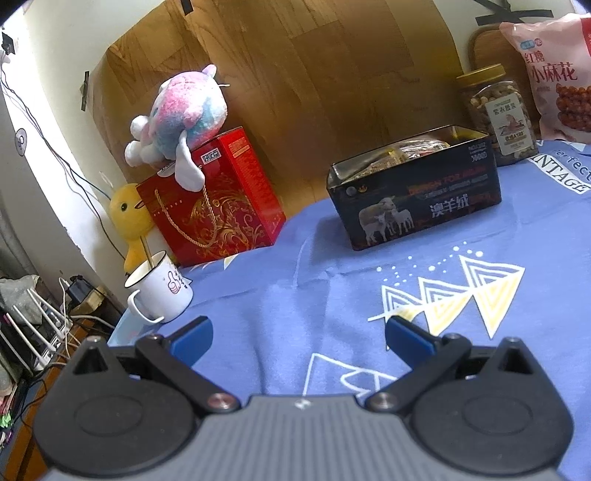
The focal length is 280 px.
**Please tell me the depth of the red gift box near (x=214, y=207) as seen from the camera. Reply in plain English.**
The red gift box near (x=214, y=207) lies at roughly 43.2 centimeters from the camera.

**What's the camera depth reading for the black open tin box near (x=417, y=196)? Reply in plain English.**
The black open tin box near (x=417, y=196) has a depth from the camera of 27.3 centimeters.

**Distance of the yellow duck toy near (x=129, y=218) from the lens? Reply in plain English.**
The yellow duck toy near (x=129, y=218) lies at roughly 47.2 centimeters from the camera.

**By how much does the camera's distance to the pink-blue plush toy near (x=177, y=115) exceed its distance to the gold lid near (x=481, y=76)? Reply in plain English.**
The range offset of the pink-blue plush toy near (x=177, y=115) beyond the gold lid near (x=481, y=76) is 9.1 centimeters.

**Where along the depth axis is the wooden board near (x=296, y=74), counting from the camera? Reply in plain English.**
In camera coordinates, the wooden board near (x=296, y=74) has a depth of 39.5 centimeters.

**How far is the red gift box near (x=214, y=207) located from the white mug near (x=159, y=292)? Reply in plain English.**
Taking depth into account, the red gift box near (x=214, y=207) and the white mug near (x=159, y=292) are 16.4 centimeters apart.

